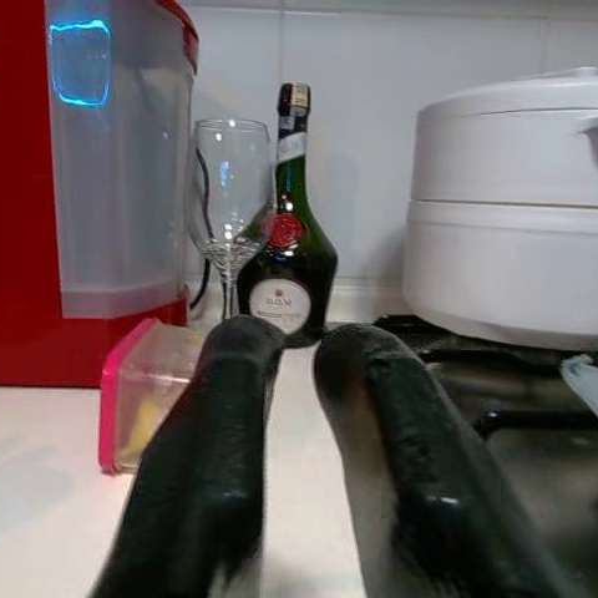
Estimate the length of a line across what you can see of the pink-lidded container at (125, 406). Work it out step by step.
Physical size ≈ 8.1 cm
Endpoints: (98, 451), (174, 326)
Size in the image = √((174 - 98)² + (451 - 326)²) = 146 px
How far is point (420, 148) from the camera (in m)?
0.395
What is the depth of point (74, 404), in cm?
32.8
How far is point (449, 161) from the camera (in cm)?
35.7
